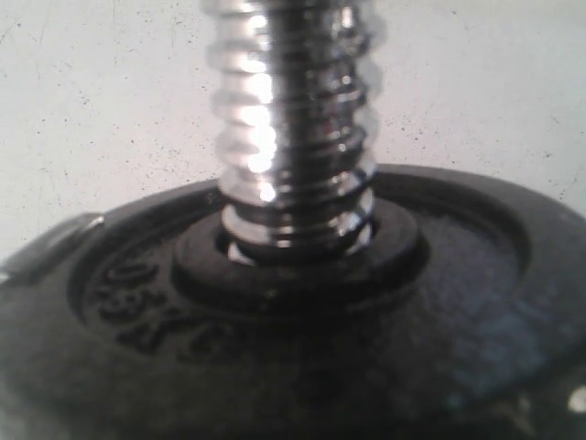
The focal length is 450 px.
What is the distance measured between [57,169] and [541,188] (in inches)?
8.71

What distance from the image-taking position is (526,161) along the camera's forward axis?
0.20m

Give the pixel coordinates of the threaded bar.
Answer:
(288, 120)

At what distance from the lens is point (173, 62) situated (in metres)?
0.21

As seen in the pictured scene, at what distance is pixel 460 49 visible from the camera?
8.11 inches

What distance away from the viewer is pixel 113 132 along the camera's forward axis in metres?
0.21

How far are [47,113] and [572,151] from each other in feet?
0.79

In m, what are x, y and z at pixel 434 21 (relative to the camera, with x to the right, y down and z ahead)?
(0.065, -0.081, 0.208)

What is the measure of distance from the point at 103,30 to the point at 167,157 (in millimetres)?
70

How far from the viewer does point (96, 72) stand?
218 mm

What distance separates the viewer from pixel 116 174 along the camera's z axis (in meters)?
0.21

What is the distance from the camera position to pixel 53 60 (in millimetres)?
221

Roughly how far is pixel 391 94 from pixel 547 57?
7.0cm

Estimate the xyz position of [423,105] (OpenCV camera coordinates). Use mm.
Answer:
(60, -42, 205)

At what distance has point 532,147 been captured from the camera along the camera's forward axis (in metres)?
0.20
